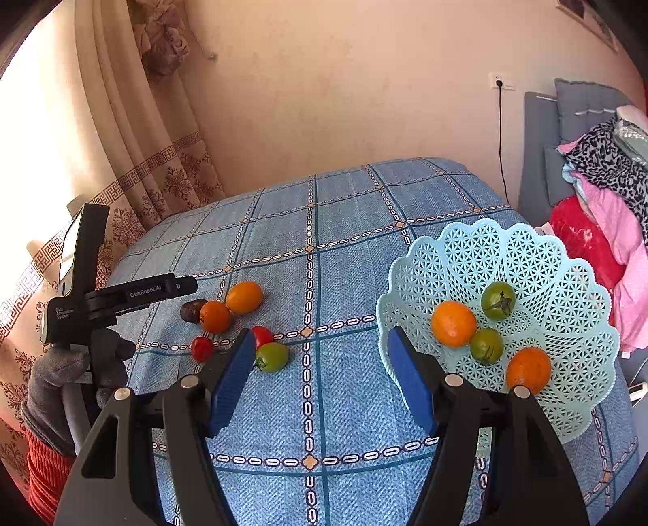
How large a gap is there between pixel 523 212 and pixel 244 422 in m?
1.707

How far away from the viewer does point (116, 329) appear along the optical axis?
296 mm

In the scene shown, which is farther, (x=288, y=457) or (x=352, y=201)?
(x=352, y=201)

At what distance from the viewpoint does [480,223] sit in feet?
0.684

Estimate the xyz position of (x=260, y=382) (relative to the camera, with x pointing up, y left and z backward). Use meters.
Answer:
(-0.108, 0.058, -0.211)

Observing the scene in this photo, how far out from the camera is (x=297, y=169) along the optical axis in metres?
1.131

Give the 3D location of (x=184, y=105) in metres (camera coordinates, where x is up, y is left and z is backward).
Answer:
(0.724, 0.616, -0.814)

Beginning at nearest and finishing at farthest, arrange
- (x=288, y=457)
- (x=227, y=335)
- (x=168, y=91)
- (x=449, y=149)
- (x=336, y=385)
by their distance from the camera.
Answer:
(x=288, y=457) < (x=336, y=385) < (x=227, y=335) < (x=168, y=91) < (x=449, y=149)

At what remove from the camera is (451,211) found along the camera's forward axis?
0.316 metres

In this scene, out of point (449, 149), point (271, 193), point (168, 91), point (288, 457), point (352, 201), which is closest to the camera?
point (288, 457)

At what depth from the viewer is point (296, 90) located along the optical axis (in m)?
0.877

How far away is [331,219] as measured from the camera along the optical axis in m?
0.376

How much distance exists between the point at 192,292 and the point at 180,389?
0.188 meters

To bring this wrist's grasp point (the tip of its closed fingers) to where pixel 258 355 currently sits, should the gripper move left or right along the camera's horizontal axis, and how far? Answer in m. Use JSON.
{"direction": "left", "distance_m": 0.057}

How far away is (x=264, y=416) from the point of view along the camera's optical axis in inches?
7.25

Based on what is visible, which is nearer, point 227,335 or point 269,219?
point 227,335

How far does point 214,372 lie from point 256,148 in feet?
3.857

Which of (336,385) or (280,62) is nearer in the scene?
(336,385)

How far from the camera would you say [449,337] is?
0.170m

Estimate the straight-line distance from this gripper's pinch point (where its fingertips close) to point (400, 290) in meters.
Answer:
0.094

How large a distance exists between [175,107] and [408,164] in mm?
1017

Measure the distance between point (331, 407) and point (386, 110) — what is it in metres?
1.145

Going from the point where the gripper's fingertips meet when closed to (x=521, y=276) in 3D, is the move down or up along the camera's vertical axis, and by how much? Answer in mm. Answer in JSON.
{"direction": "up", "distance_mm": 27}

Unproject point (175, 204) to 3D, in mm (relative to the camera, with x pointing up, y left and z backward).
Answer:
(228, 537, -780)

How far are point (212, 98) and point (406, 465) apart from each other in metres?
1.306

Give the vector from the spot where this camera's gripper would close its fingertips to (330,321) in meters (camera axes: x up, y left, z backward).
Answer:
(-0.018, -0.008, -0.117)

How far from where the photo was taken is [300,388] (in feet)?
0.652
